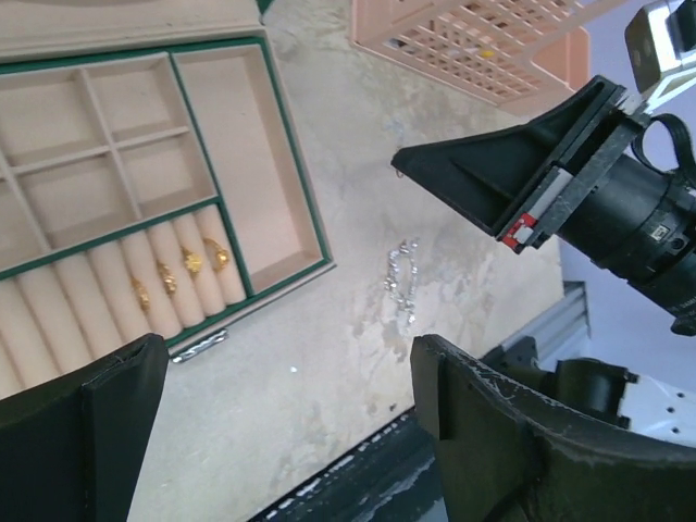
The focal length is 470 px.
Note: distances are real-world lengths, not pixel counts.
<question>distance between pixel x=64, y=496 and pixel x=619, y=247? No need to be exact. Tell me briefly.</question>
<answer>Best guess: 10 inches.</answer>
<question>For this image, determine the depth of pixel x=133, y=361. No need to be exact. Answer in a sentence.</question>
<answer>It's 5 inches away.</answer>
<question>Please tell me the depth of pixel x=475, y=280 as seen from the camera. No need to be exact. Answer in a sentence.</question>
<answer>It's about 23 inches away.</answer>
<question>Find the depth of pixel x=64, y=496. No need to be exact. Answer in a sentence.</question>
<answer>It's roughly 3 inches from the lens.</answer>
<question>Compute the depth of pixel x=70, y=56 in camera coordinates. No need to be exact. Tell me briefly.</question>
<answer>Close to 9 inches.</answer>
<question>Find the distance between pixel x=62, y=323 and pixel x=475, y=280. No need to be exact. Answer in a sentence.</question>
<answer>It comes to 18 inches.</answer>
